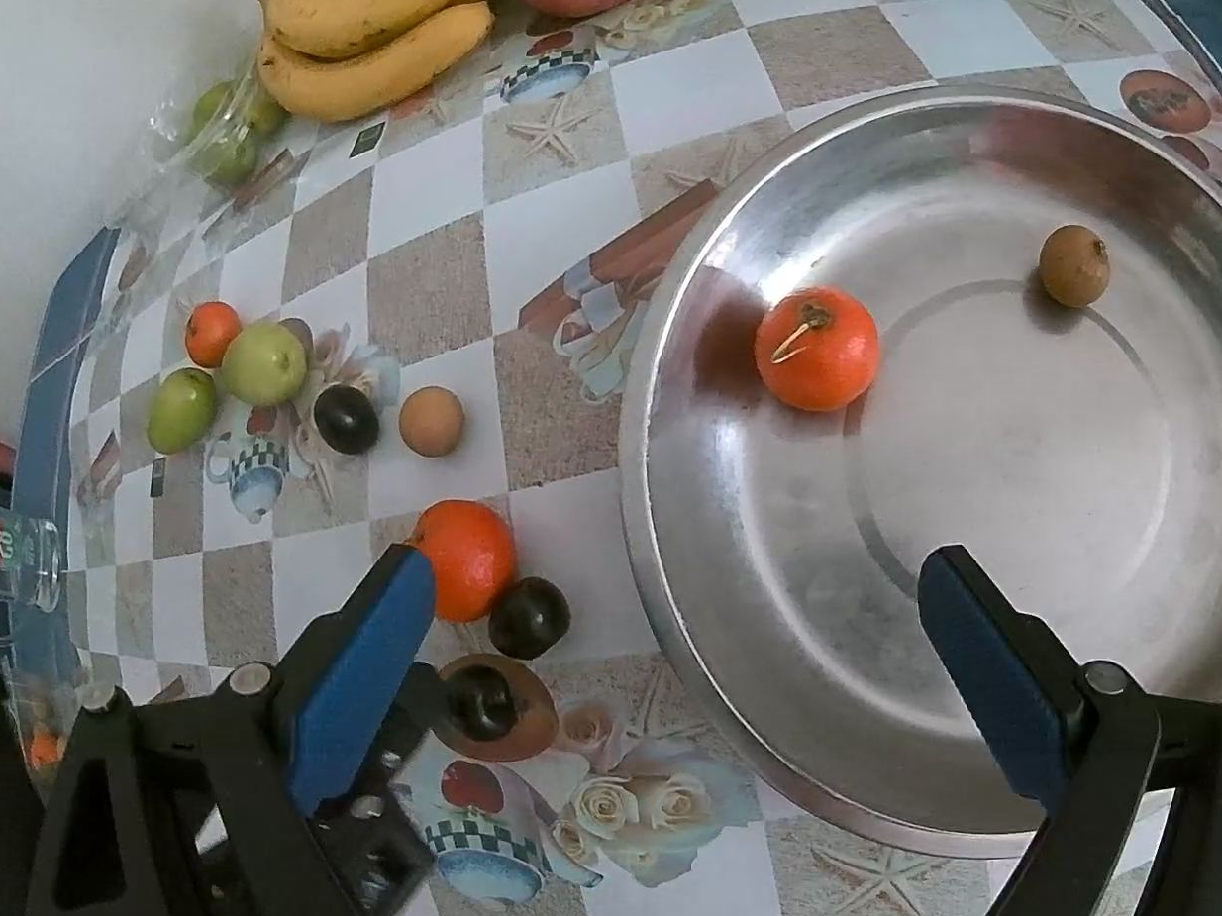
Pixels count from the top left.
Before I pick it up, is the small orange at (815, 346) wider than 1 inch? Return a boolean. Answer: true
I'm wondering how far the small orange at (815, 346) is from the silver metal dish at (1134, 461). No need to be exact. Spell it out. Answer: five inches
